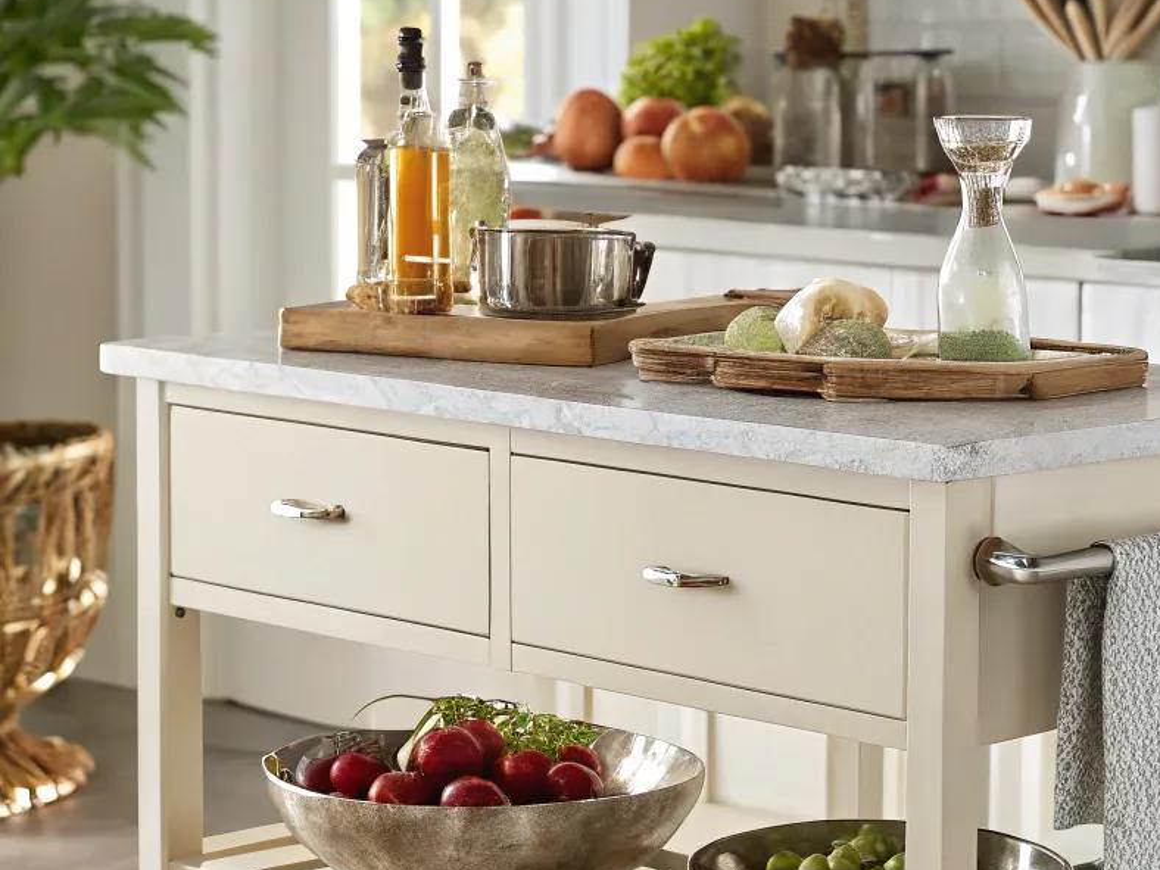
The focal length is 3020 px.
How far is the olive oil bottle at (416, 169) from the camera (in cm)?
271.7
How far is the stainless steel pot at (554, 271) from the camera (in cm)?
265.0
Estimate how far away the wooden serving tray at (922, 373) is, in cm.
233.2
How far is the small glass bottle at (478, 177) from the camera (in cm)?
281.4
